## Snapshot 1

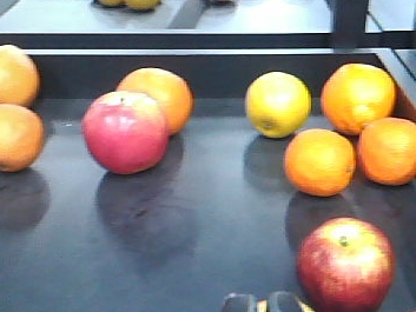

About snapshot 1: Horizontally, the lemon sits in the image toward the right.
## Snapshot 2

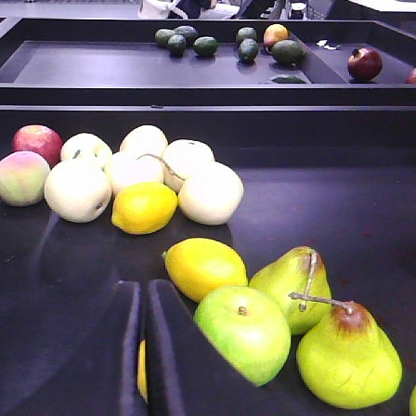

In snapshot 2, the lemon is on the left.
